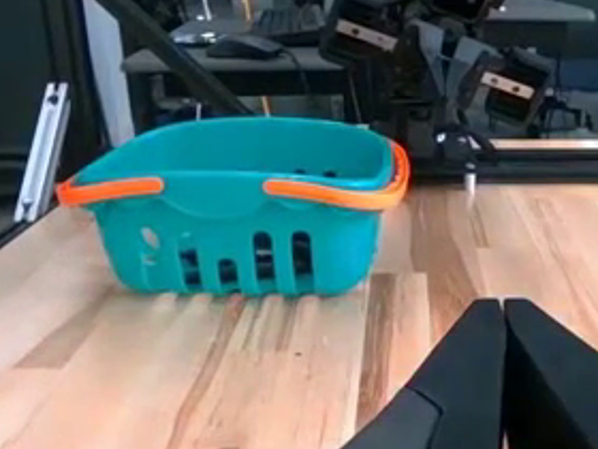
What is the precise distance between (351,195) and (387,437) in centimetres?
39.9

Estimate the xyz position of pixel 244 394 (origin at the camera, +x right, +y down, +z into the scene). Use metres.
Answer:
(-0.030, 0.100, 0.423)

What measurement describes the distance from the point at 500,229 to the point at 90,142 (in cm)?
45.3

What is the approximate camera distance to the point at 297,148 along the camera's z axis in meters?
0.627

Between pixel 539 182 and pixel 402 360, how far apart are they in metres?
0.396

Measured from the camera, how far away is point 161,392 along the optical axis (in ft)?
1.414

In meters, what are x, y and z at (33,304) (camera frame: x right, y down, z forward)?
(-0.188, 0.058, 0.549)

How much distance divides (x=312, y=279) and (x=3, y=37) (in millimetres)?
511

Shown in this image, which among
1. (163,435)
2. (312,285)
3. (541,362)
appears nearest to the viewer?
(541,362)

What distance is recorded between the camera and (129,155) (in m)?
0.583

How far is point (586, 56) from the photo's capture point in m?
3.329

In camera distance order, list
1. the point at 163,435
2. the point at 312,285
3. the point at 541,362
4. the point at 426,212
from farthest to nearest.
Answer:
the point at 426,212 → the point at 312,285 → the point at 163,435 → the point at 541,362

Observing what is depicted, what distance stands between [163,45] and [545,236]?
0.444 m

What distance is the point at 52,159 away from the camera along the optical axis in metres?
0.753

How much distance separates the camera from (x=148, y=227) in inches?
19.77

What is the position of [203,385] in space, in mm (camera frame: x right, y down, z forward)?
(-54, 96, 434)

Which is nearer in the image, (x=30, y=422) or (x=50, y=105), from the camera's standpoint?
(x=30, y=422)

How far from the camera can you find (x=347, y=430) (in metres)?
0.383

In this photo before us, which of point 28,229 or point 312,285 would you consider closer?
point 312,285

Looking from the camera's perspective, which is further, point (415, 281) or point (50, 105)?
point (50, 105)

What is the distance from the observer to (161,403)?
1.385ft

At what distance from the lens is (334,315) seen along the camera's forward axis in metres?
0.502

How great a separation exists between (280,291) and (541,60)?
0.979 feet
